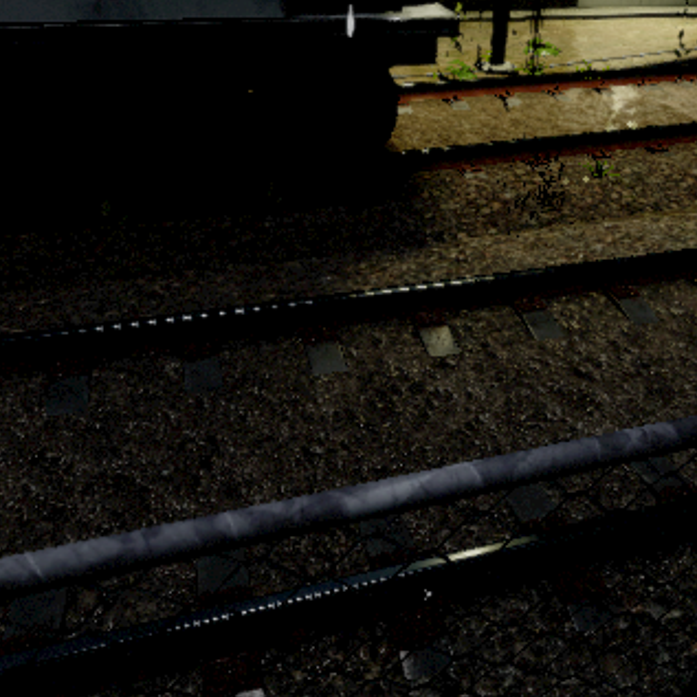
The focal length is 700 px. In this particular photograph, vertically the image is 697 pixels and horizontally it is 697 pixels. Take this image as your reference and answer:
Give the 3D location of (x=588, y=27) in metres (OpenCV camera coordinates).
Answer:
(4.53, -6.01, 12.82)

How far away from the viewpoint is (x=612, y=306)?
471 centimetres

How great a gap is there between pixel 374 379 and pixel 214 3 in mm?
3026

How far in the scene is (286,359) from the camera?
14.1ft

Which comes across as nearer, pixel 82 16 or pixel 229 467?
pixel 229 467

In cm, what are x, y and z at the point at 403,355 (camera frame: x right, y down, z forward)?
(36, 4, 432)

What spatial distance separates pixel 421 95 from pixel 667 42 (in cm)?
636

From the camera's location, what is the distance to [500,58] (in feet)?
33.2

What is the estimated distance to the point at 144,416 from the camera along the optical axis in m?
3.94

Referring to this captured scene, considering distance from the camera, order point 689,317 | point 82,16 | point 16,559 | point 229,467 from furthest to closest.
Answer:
point 82,16 → point 689,317 → point 229,467 → point 16,559

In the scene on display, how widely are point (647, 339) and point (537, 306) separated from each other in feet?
2.43

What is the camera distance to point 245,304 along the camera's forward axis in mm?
4407

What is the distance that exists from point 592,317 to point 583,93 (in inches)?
211

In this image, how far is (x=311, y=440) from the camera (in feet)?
12.3

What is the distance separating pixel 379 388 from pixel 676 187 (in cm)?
428

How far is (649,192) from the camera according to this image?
6453 mm

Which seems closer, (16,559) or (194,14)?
(16,559)

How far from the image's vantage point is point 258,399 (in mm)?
4027

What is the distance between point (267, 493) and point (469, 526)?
0.98m

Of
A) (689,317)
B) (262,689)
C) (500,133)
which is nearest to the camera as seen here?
(262,689)

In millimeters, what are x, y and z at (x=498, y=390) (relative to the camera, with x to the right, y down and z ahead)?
(884, 246, 4027)

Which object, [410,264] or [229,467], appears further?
[410,264]

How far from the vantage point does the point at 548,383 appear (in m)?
4.06
